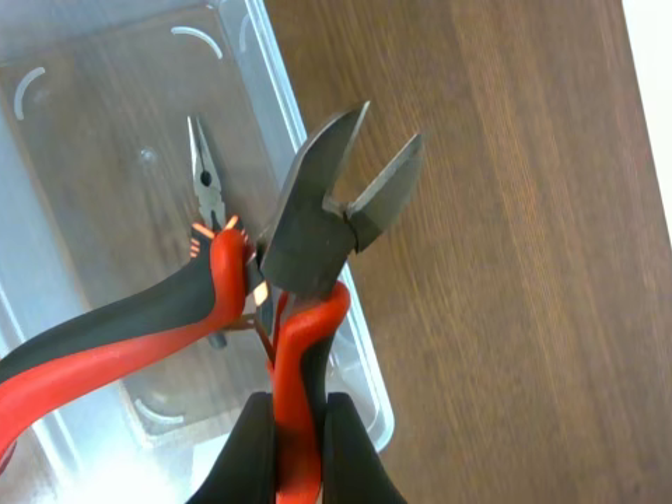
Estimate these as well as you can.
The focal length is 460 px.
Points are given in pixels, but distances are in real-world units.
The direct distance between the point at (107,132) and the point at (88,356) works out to 0.280 m.
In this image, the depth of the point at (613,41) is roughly 0.402 m.
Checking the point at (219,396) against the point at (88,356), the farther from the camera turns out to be the point at (219,396).
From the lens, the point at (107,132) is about 0.308 m away.
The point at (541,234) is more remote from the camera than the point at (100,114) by 0.097 m.
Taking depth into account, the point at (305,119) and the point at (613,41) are 0.274 m apart.
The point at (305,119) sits 0.344 m from the camera.
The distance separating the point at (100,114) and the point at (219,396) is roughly 0.228 m.
